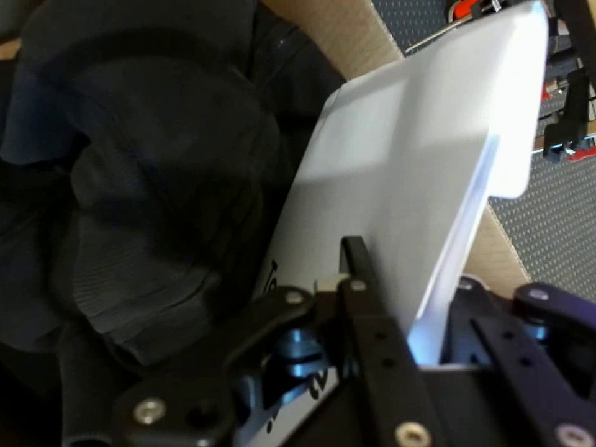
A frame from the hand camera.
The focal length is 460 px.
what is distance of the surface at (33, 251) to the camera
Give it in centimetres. 24.6 centimetres
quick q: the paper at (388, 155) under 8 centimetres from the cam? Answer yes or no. no
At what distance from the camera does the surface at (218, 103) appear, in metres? 0.229 metres
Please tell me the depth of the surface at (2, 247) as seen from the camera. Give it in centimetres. 23.7 centimetres
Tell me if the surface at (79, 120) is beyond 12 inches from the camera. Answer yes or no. no
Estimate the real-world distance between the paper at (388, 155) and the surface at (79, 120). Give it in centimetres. 14.0 centimetres
